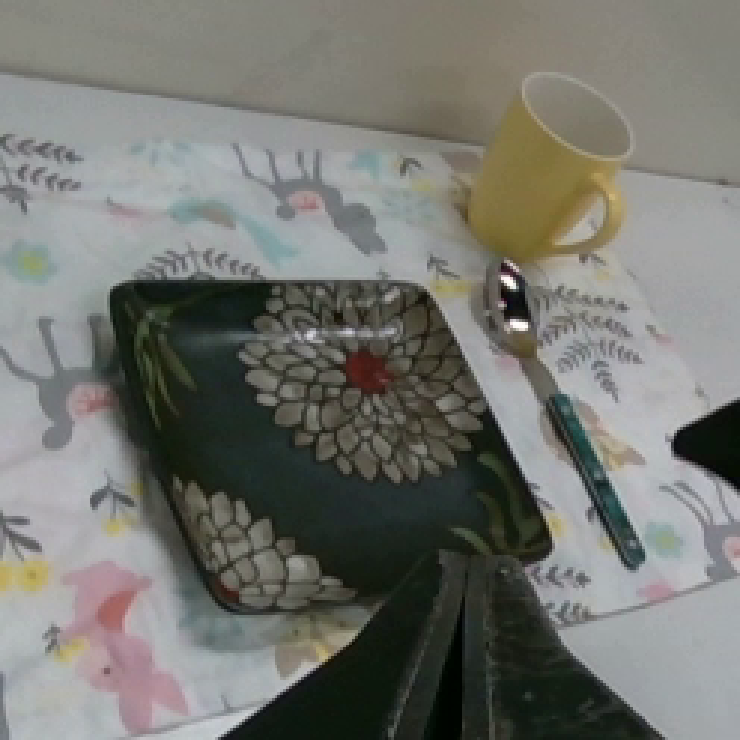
Hit the yellow mug sideways toward the nearest side edge of the frame. Which way is that, left or right?
right
To centre the yellow mug in the shot, which way should the camera pan, left or right?
right
